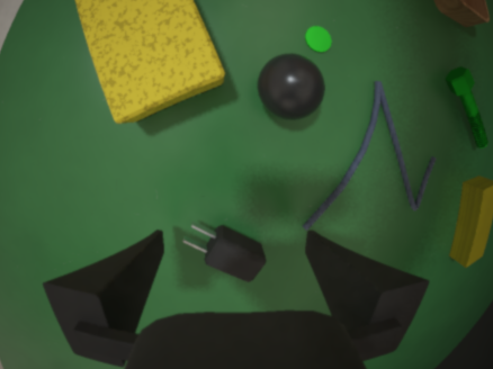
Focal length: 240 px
[INFO] lateral gap from the gripper to the coin: right: 2.2 inches
[INFO] gripper advance to level with the block at 474,219: 0.2 inches
[INFO] gripper tip distance to the sponge at 146,38: 5.2 inches
[INFO] alignment offset from the gripper's centerline to the plug: left: 0.1 inches, down: 0.2 inches
